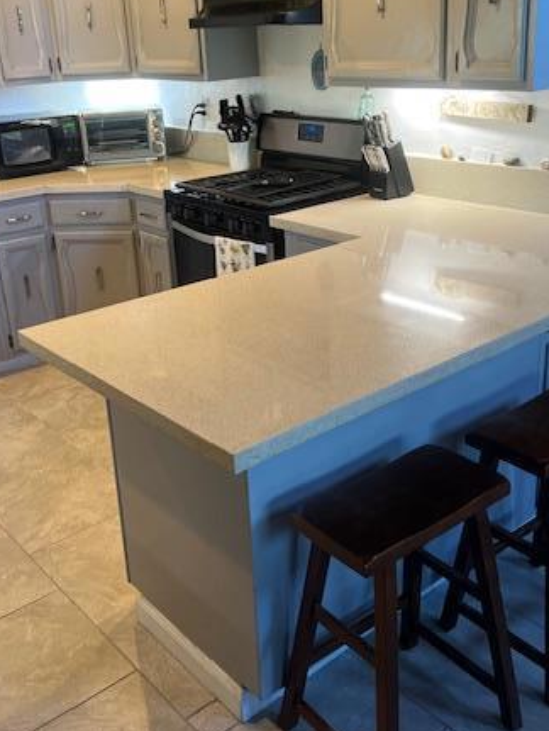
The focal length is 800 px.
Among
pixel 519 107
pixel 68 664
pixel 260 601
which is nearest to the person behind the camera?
pixel 260 601

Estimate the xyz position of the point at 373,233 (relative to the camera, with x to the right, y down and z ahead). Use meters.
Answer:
(0.34, -0.45, 2.69)

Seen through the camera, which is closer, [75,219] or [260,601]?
[260,601]

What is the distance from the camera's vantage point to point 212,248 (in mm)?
3380

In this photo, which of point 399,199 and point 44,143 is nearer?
point 399,199

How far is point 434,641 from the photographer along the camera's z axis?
199 centimetres

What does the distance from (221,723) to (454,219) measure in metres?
1.77

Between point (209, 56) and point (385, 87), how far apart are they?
3.58 feet

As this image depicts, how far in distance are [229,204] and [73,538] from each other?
4.69 feet

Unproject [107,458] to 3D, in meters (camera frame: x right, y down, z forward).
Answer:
(-0.66, 0.37, 3.20)

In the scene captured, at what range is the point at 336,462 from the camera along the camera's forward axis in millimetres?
1862

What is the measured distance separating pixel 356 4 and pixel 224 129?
1229 mm

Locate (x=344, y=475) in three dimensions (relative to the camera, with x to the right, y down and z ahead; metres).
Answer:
(0.17, 0.26, 1.89)

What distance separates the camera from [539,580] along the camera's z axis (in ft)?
7.89

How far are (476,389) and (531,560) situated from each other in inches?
25.5

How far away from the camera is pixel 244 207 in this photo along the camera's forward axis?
3148mm

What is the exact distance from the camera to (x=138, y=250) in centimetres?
396

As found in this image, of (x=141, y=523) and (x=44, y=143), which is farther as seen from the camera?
(x=44, y=143)

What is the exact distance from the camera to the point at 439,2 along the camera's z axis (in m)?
2.51

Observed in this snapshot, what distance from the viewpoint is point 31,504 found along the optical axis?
2.93 metres

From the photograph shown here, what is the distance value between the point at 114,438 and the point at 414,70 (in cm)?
161

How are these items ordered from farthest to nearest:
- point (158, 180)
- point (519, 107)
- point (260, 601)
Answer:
point (158, 180) → point (519, 107) → point (260, 601)

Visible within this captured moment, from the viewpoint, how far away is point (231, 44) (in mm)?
3650
